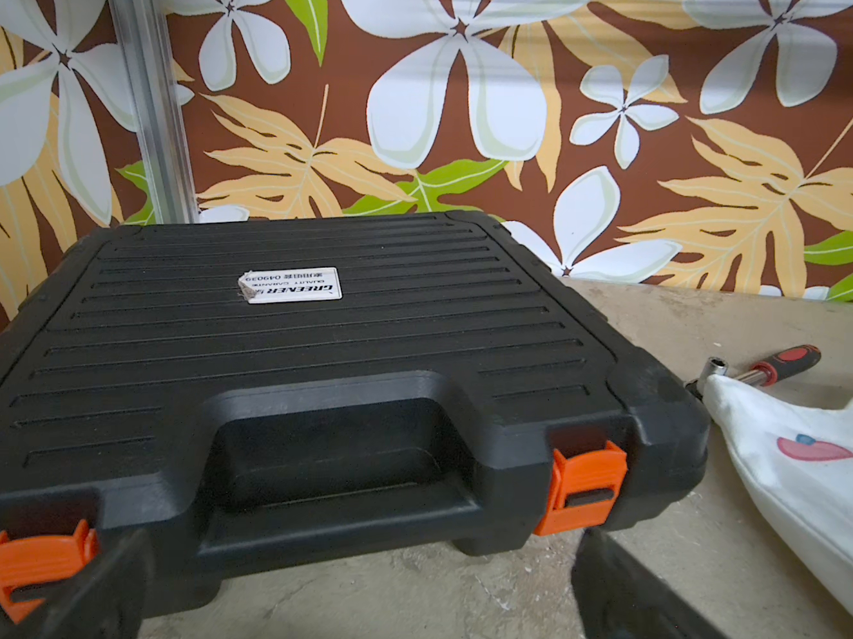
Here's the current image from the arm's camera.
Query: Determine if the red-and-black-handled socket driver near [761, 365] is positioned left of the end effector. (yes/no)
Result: No.
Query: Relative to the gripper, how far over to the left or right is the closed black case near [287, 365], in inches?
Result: 1.5 inches to the left or so.
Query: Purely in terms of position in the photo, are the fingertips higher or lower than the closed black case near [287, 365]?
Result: In the photo, the fingertips appear lower than the closed black case near [287, 365].
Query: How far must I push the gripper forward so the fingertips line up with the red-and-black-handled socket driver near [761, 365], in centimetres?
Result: 21.5 centimetres or so.
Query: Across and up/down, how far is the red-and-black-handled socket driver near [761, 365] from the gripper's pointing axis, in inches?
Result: Shift 12.0 inches to the right and 3.8 inches down.
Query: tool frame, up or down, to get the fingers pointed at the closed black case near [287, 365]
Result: To aim directly at the closed black case near [287, 365], the end effector must shift, in its own frame, down.
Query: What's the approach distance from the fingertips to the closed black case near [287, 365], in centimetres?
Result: 11.9 centimetres forward.
